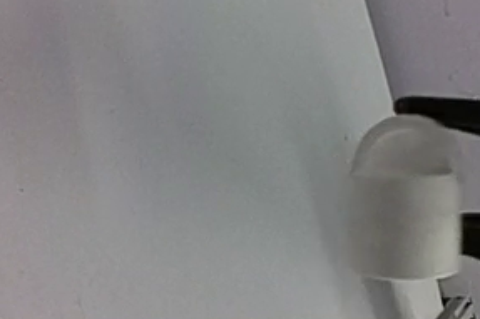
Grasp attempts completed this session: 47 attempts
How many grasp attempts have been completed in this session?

A total of 47 grasp attempts have been completed in this session.

the object at pixel <408, 202>, width
I need it in cm. Format: JSON

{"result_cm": 3.5}

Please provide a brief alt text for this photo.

A white, rounded object with a curved top is positioned by a gripper at the right, beside a broad pale surface.

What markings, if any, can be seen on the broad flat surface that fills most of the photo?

The surface is mostly plain, with a few tiny dark specks.

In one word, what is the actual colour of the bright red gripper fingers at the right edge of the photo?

Black

